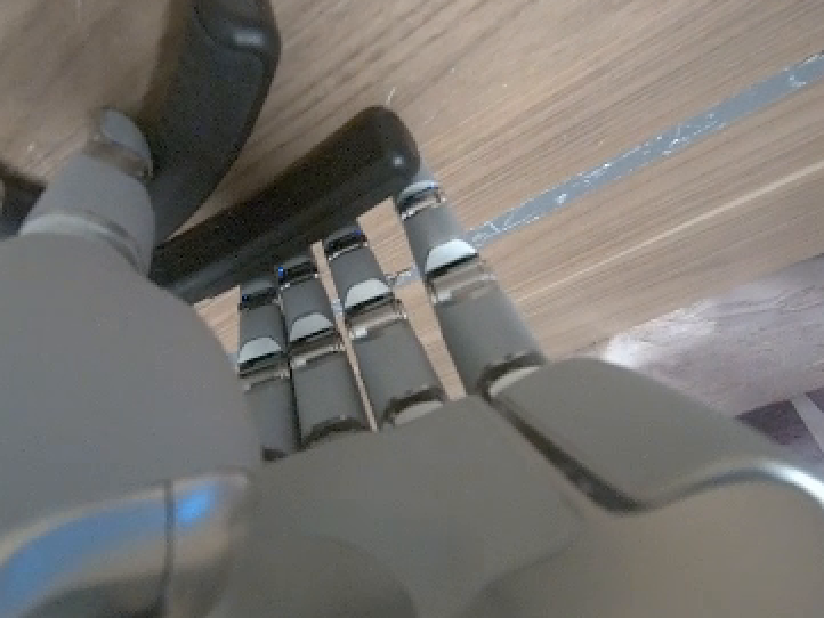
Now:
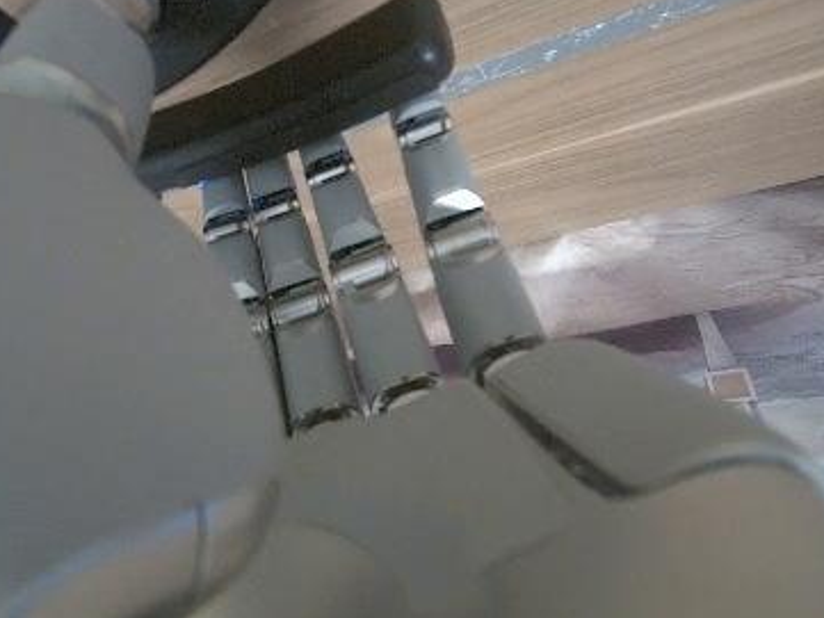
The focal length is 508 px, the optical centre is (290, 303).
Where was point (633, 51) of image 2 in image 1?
[648, 176]
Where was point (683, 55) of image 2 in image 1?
[703, 168]
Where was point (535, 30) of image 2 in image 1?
[540, 184]
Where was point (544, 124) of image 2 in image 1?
[569, 253]
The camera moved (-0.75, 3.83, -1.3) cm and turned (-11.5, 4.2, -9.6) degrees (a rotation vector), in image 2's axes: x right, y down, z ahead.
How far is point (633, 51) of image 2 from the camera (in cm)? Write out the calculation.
Same point in image 1: (648, 176)
Lens distortion: small, but non-square pixels can throw off triangulation
Estimated depth ≈ 24.1 cm
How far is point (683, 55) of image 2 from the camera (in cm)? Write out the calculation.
Same point in image 1: (703, 168)
Lens distortion: small, but non-square pixels can throw off triangulation
Estimated depth ≈ 24.8 cm
